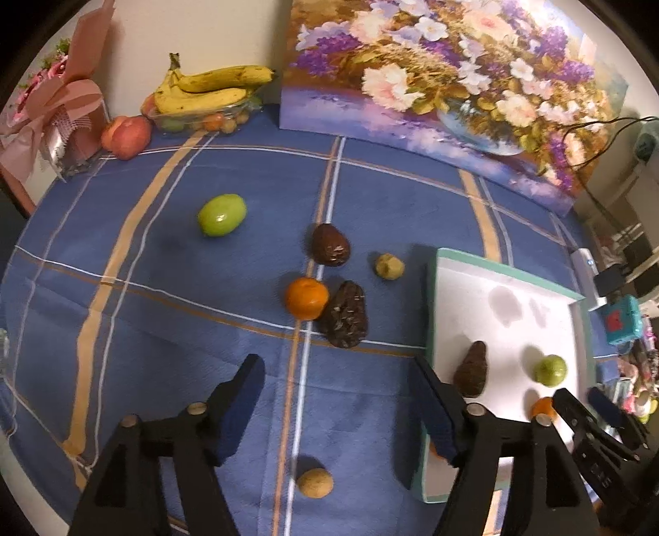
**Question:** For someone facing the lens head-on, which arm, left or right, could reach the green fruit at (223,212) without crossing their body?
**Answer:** right

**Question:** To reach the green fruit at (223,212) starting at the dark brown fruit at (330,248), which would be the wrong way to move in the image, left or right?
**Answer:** right

